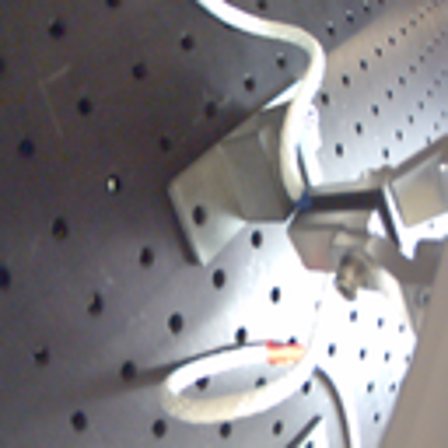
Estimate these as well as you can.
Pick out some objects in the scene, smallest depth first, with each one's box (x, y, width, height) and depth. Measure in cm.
- white cable: [161, 304, 165, 120]; 12.2 cm
- white cable: [196, 0, 130, 203]; 13.6 cm
- metal bracket: [168, 108, 122, 158]; 15.7 cm

